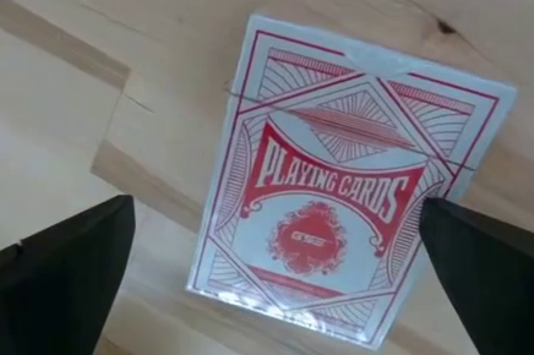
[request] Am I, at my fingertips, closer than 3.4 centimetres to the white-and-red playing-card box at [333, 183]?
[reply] yes
